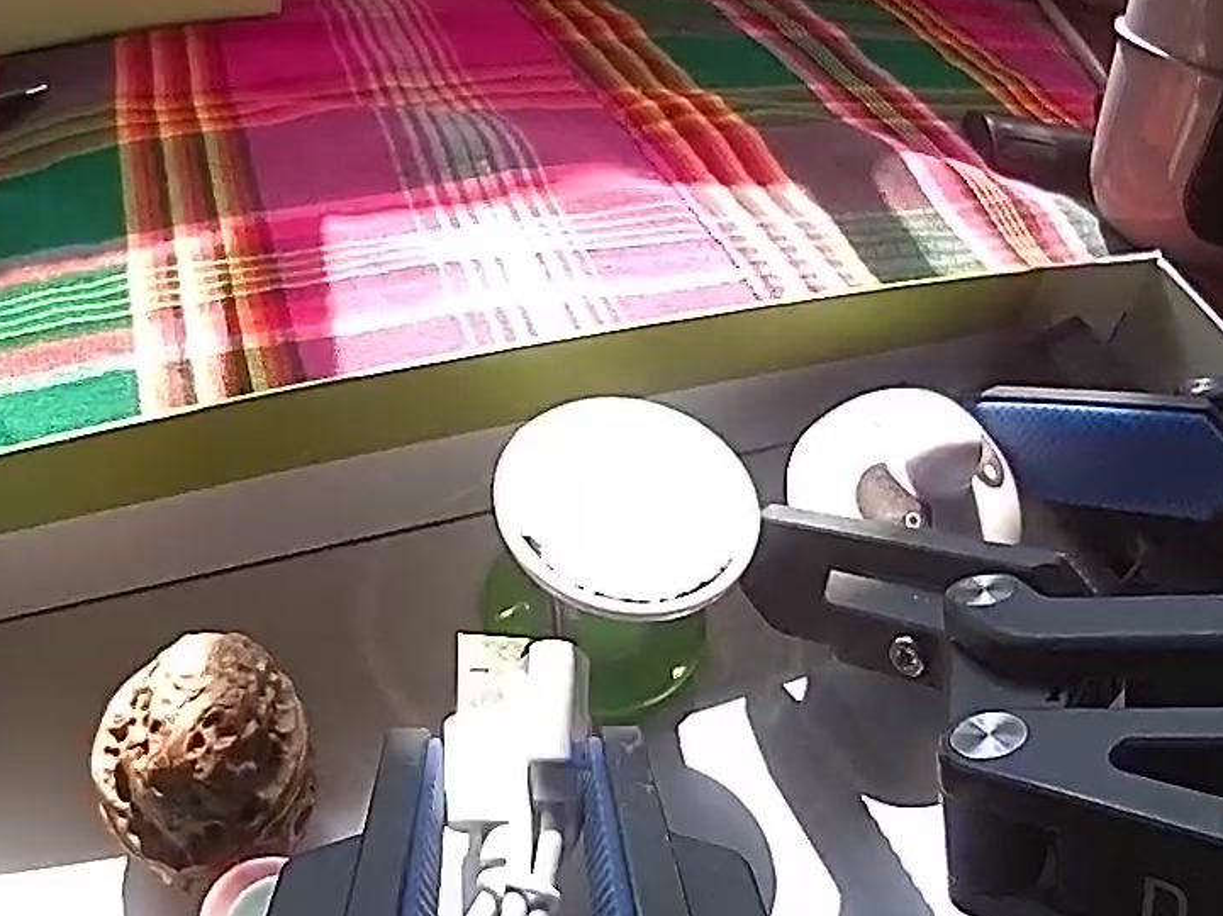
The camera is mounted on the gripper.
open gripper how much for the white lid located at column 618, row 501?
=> 1.4 inches
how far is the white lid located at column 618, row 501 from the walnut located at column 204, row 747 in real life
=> 2.3 inches
